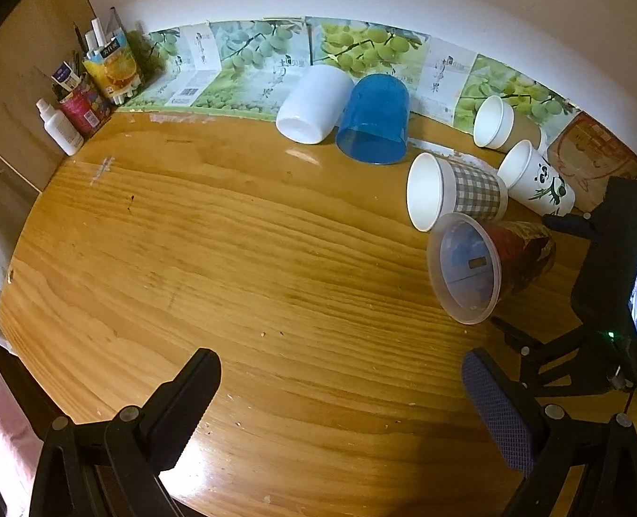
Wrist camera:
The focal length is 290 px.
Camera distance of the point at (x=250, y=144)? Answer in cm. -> Approx. 32.0 cm
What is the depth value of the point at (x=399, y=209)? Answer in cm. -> Approx. 28.2 cm
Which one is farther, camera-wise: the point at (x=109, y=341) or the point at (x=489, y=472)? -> The point at (x=109, y=341)
